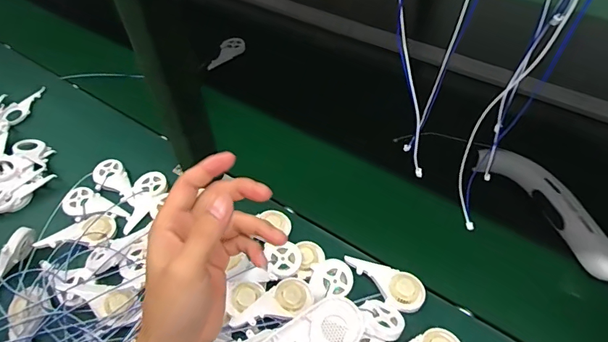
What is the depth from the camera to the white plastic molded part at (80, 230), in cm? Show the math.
Edges: (35, 248), (113, 216)
Physical size across the view: about 10.8 cm
Size in pixels = sqrt((113 - 35)^2 + (248 - 216)^2) = 84 px
Focal length: about 410 px
Distance from the camera = focal length * physical size / size in pixels = 410 * 10.8 / 84 = 52.7 cm
